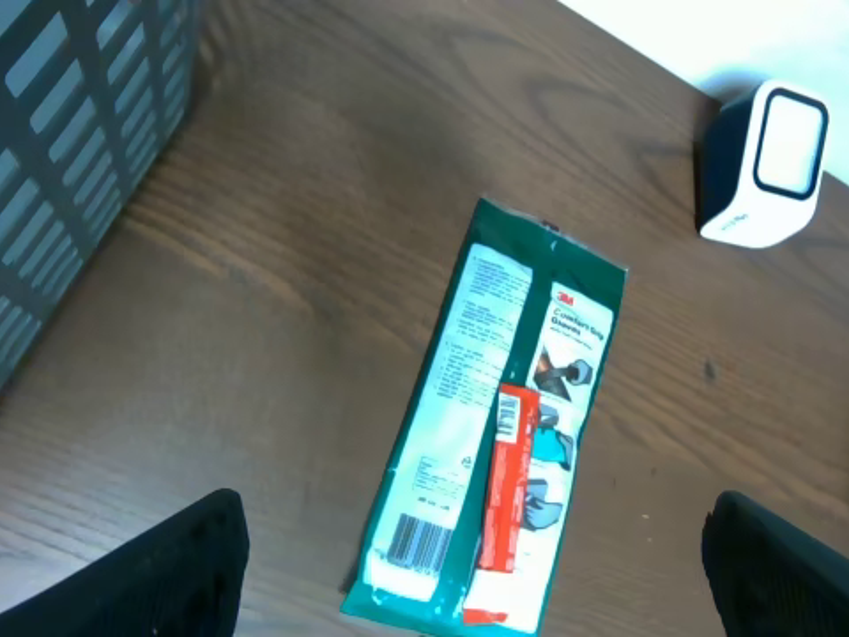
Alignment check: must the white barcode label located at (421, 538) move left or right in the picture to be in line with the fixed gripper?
Right.
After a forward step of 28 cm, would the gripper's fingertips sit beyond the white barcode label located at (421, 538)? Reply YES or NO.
YES.
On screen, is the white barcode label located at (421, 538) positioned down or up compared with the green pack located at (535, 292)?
Down.
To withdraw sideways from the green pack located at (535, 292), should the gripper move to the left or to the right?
Left.
